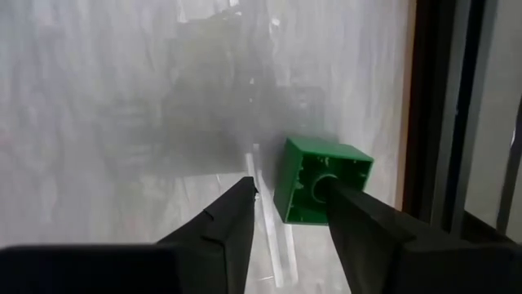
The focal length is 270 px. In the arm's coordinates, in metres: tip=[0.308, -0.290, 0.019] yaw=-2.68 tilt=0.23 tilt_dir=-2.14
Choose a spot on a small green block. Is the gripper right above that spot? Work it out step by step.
Small green block: pixel (310, 176)
Where the gripper would land: (284, 188)
Gap right in the picture ≈ 0.011 m
Gap up in the picture ≈ 0.006 m
Picture right, in the arm's axes = (cos(yaw), sin(yaw)) = (cos(-2.68), sin(-2.68)) = (-0.895, -0.445)
Picture up, in the arm's axes = (-sin(yaw), cos(yaw)) = (0.445, -0.895)
Move = gap right × picture right + gap up × picture up = 0.011 × (-0.895, -0.445) + 0.006 × (0.445, -0.895) = (-0.007, -0.010) m
Target = tip + move = (0.308, -0.290) + (-0.007, -0.010) = (0.301, -0.300) m
Distance to move = √((-0.007)² + (-0.010)²) = 0.012 m
Lined up (within 0.02 m)? 0.012 < 0.02, so yes
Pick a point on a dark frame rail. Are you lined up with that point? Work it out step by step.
Dark frame rail: pixel (424, 114)
Where the gripper would land: (284, 188)
Gap right in the picture ≈ 0.073 m
Gap up in the picture ≈ 0.030 m
Picture right, in the arm's axes = (cos(yaw), sin(yaw)) = (cos(-2.68), sin(-2.68)) = (-0.895, -0.445)
Picture up, in the arm's axes = (-sin(yaw), cos(yaw)) = (0.445, -0.895)
Move = gap right × picture right + gap up × picture up = 0.073 × (-0.895, -0.445) + 0.030 × (0.445, -0.895) = (-0.052, -0.059) m
Target = tip + move = (0.308, -0.290) + (-0.052, -0.059) = (0.256, -0.349) m
Distance to move = √((-0.052)² + (-0.059)²) = 0.079 m
Lined up (within 0.02 m)? 0.079 ≥ 0.02, so no
